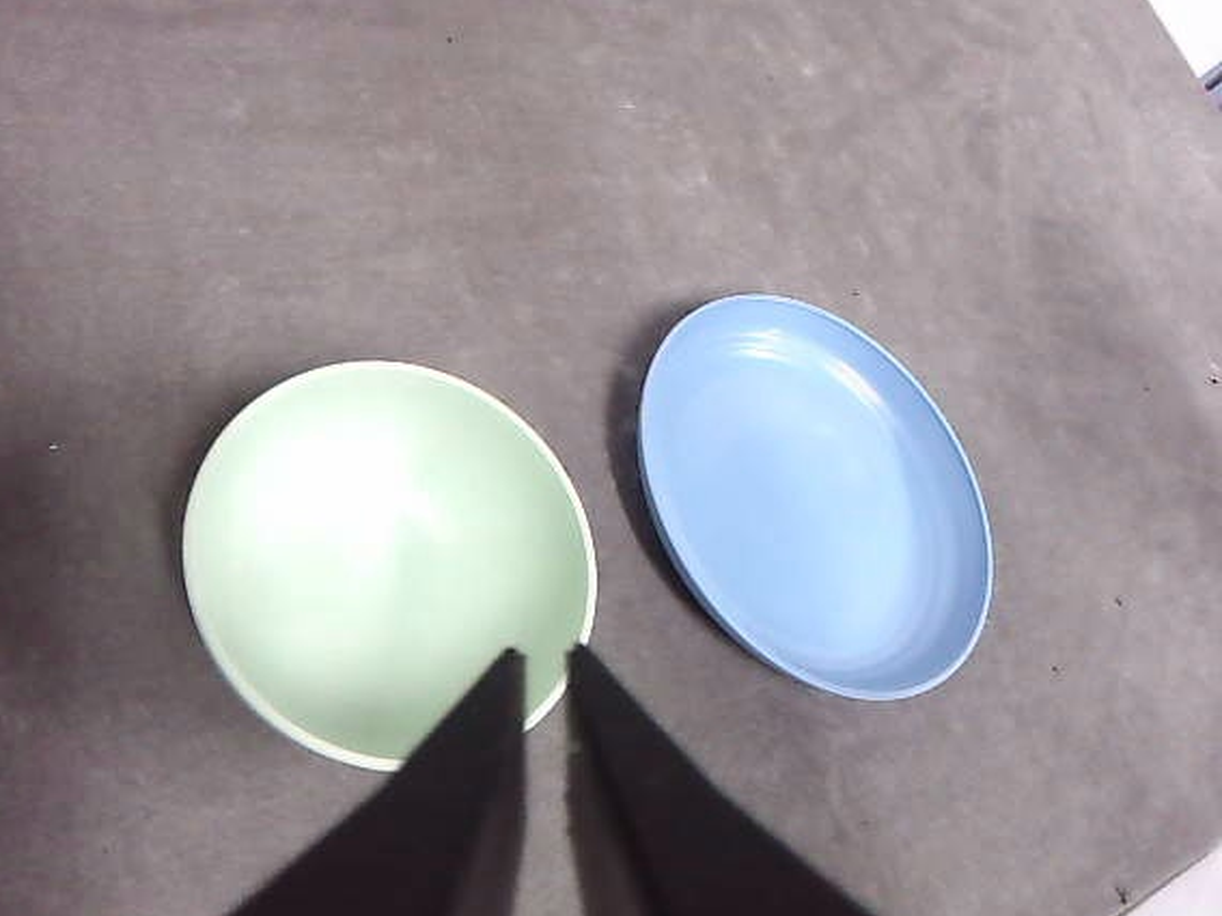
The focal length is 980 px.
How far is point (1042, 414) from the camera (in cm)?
59.9
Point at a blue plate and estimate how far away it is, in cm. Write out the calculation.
Location: (817, 503)
Opposite edges: (692, 315), (937, 683)
Apparent size = √((937 - 692)² + (683 - 315)²) = 442 px
Actual size ≈ 19.8 cm
Depth = focal length · actual size / apparent size = 980 · 19.8 / 442 = 43.9 cm
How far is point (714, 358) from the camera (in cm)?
48.1
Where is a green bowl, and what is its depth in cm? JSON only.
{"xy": [386, 531], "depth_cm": 36.8}
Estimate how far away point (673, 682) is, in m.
0.402
